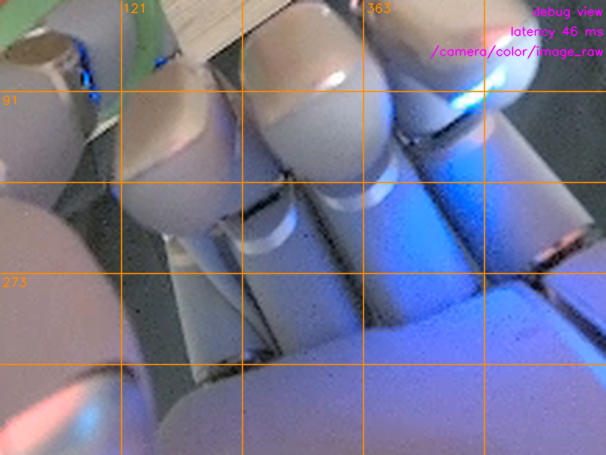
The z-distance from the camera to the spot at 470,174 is 3.6 inches.
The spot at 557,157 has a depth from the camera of 18.7 inches.
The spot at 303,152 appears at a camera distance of 3.1 inches.
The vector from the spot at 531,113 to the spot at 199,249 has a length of 16.6 inches.
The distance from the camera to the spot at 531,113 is 18.7 inches.
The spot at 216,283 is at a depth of 4.2 inches.
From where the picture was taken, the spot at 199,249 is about 4.2 inches away.
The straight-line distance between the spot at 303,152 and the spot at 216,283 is 1.4 inches.
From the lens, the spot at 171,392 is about 22.6 inches away.
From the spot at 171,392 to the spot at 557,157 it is 14.8 inches.
